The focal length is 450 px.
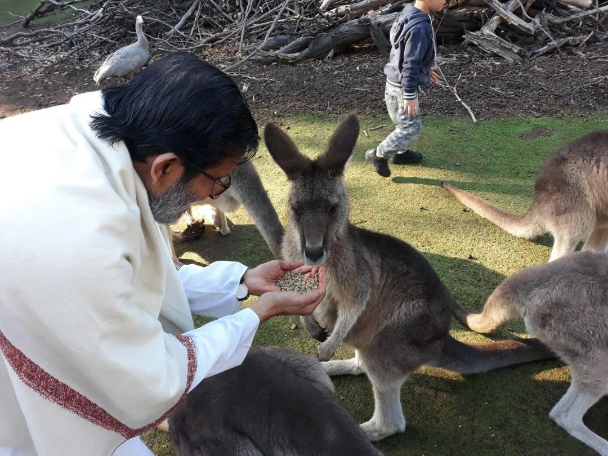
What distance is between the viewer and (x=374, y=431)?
219cm

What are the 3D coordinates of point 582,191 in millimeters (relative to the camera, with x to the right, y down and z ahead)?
(1842, -240, 2994)

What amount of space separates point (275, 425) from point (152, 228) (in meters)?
0.84

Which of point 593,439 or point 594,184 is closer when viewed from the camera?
point 593,439

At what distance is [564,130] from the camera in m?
4.81

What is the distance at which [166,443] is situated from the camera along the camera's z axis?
2.21m

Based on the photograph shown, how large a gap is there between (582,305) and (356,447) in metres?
1.25

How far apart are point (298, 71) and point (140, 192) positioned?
551cm

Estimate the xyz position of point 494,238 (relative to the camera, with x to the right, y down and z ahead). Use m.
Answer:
(1.48, 0.09, 3.52)

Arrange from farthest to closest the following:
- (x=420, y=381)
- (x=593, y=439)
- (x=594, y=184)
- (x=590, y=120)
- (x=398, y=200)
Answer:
(x=590, y=120) > (x=398, y=200) > (x=594, y=184) > (x=420, y=381) > (x=593, y=439)

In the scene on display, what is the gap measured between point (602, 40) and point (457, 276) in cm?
542

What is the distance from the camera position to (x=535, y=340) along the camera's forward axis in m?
2.42

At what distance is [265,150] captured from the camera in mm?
4793

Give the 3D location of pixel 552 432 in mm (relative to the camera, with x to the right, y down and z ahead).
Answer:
(1210, 994, 2203)

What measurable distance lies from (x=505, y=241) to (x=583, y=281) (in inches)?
57.4

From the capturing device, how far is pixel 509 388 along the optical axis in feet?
7.95

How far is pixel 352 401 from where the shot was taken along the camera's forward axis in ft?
8.05

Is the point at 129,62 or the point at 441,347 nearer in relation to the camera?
the point at 441,347

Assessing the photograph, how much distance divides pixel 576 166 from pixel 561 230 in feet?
1.47

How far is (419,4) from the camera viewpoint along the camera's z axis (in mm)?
3789

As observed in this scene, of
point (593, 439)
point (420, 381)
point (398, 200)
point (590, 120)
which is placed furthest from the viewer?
point (590, 120)

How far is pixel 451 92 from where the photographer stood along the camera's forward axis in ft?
18.6

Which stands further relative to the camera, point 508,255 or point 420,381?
point 508,255
